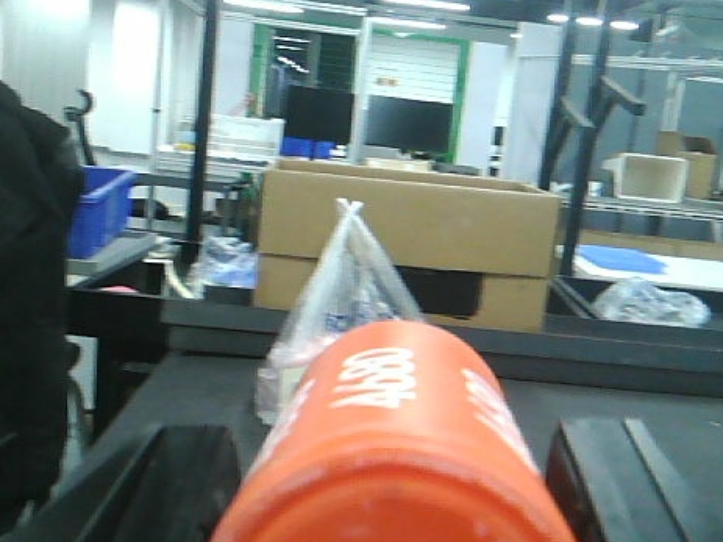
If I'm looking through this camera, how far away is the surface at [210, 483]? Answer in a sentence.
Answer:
The surface at [210, 483] sits 9.3 centimetres from the camera.
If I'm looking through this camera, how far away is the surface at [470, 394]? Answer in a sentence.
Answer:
The surface at [470, 394] sits 10.8 centimetres from the camera.
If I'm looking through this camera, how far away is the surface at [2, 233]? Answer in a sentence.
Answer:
The surface at [2, 233] sits 110.8 centimetres from the camera.
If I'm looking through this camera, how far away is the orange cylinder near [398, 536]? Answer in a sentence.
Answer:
The orange cylinder near [398, 536] sits 8.2 centimetres from the camera.
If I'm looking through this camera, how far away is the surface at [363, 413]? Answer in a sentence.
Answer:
The surface at [363, 413] sits 9.6 centimetres from the camera.
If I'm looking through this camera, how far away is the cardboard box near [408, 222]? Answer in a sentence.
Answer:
The cardboard box near [408, 222] sits 108.6 centimetres from the camera.
